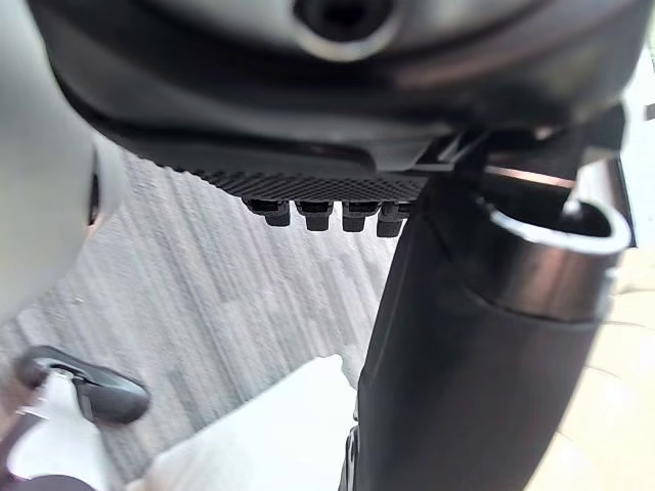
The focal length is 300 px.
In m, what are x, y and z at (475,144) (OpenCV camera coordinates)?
(0.022, -0.019, 0.050)

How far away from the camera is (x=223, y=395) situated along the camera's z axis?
0.57 m

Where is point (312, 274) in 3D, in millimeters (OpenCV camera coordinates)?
(-61, 28, 667)

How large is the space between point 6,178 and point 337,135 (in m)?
0.18

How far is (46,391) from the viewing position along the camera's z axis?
0.41 m

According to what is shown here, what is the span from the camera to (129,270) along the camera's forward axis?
1.656ft

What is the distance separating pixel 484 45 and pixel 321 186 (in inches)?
1.80

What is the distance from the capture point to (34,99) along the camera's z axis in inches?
5.61

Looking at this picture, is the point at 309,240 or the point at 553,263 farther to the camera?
the point at 309,240

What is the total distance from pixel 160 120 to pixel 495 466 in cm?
8.5

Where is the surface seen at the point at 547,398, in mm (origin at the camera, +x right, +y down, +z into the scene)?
(35, 23, 51)

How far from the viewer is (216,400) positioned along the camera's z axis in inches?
22.37

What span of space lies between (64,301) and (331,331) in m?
0.47

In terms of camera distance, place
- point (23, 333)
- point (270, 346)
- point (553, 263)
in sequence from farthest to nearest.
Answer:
point (270, 346)
point (23, 333)
point (553, 263)

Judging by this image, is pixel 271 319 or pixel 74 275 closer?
pixel 74 275

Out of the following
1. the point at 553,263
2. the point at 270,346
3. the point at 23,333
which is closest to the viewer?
the point at 553,263

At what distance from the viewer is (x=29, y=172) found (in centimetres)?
14.9

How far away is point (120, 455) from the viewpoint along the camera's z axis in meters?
0.49

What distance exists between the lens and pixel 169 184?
1.737 feet

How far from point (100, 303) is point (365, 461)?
568 mm

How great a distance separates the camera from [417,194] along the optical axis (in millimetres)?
74

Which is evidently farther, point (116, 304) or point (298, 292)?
point (298, 292)
